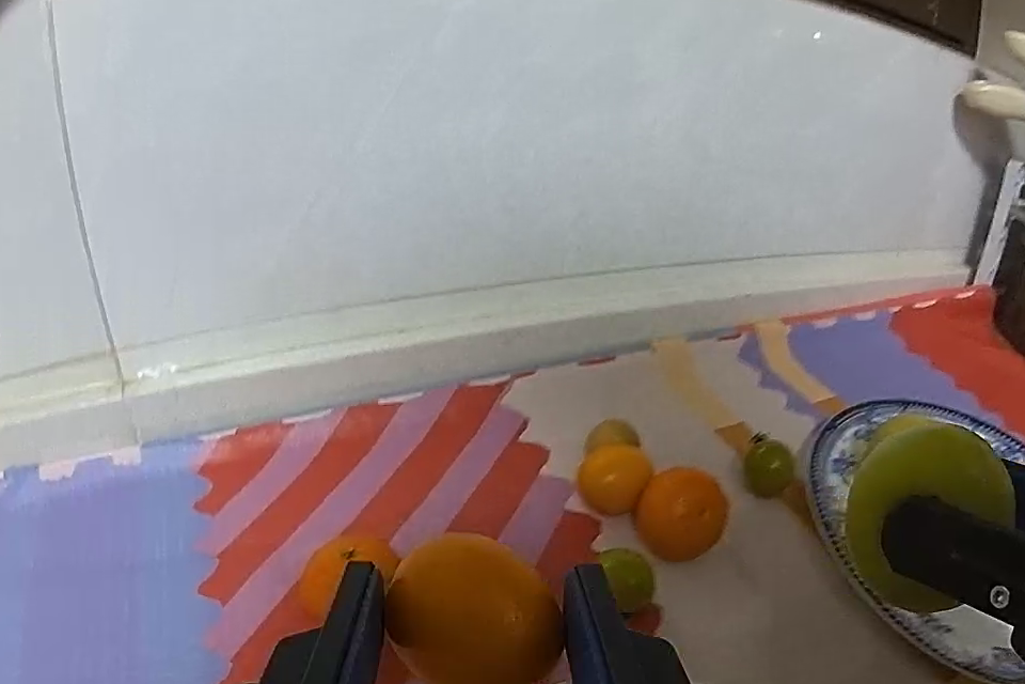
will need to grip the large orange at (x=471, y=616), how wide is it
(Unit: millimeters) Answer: About 33 millimeters.
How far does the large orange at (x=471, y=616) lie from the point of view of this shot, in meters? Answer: Roughly 0.109 meters from the viewpoint.
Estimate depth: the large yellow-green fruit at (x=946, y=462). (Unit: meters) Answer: 0.131 meters or so.
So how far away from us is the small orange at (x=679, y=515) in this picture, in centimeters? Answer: That's 26.2 centimeters.
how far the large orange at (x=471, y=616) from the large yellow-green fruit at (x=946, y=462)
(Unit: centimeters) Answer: About 12.1 centimeters, straight-line.
